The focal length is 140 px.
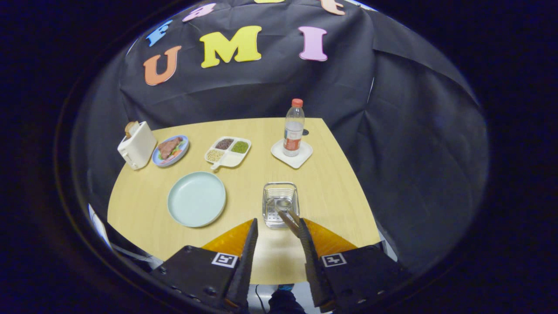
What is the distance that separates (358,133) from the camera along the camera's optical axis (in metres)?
0.868

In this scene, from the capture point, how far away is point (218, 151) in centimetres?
49.7

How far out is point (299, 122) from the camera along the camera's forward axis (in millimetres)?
393

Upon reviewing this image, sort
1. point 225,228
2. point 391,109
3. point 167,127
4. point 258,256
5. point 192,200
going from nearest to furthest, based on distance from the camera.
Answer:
point 258,256
point 225,228
point 192,200
point 391,109
point 167,127

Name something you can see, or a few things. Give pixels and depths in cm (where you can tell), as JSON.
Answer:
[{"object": "plate", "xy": [196, 199], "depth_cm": 35.1}, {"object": "wire holder", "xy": [280, 205]}]

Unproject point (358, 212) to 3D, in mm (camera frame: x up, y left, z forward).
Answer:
(-167, -211, 323)

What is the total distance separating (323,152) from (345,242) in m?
0.458

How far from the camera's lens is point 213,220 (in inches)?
11.93

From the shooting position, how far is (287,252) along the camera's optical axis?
255mm

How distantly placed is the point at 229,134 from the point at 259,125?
160 millimetres

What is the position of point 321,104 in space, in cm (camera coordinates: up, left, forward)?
(39.0, -23.7, 76.9)

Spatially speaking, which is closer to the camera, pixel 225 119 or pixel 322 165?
pixel 322 165

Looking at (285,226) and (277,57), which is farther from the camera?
(277,57)

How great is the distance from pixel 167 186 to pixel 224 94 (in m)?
0.629

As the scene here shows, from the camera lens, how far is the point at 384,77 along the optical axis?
484 mm

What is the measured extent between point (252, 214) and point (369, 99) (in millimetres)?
924

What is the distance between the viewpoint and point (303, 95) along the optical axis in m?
0.734

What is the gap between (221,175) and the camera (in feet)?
1.432
